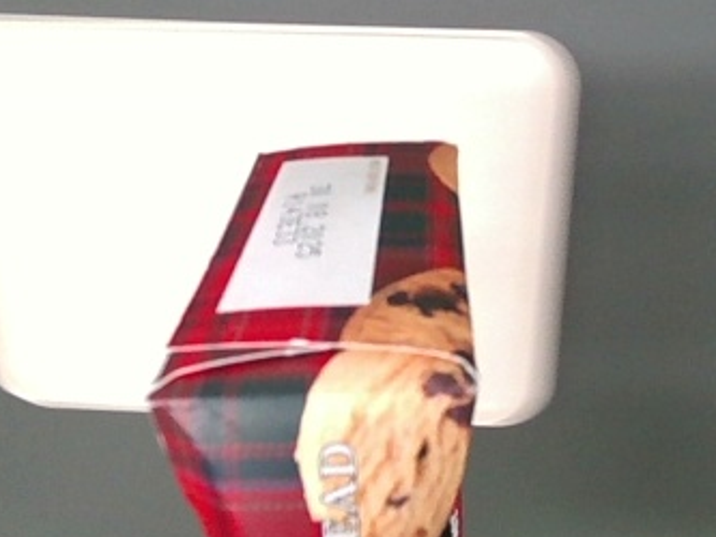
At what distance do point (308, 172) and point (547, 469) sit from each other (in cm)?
42.3

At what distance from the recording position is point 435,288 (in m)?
0.097

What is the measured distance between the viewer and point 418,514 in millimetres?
92

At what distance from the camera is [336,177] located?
123 mm

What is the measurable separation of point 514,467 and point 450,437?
43.9 cm

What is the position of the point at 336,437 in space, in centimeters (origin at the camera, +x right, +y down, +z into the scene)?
(-0.2, 1.7, 8.6)

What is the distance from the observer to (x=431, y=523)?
9.3cm

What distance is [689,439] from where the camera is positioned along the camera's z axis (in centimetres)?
48.7

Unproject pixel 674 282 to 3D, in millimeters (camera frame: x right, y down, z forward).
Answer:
(173, 8, 447)

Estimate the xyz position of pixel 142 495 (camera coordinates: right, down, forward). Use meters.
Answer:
(-0.135, 0.143, 0.543)

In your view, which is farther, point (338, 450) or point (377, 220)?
point (377, 220)

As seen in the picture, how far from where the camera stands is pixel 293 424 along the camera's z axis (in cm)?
8.5

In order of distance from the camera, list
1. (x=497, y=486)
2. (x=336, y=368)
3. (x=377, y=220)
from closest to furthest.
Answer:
(x=336, y=368)
(x=377, y=220)
(x=497, y=486)

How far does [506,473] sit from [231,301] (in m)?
0.443

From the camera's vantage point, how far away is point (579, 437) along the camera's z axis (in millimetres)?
495

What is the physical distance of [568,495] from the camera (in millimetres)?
512

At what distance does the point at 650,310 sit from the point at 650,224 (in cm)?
5.2

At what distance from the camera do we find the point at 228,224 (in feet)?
0.373

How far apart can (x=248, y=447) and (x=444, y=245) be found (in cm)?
3.6

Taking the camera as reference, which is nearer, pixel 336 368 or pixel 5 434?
pixel 336 368

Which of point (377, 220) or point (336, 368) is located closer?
point (336, 368)

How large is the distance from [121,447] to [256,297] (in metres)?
0.467

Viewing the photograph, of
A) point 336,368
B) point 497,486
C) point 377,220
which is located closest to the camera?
point 336,368
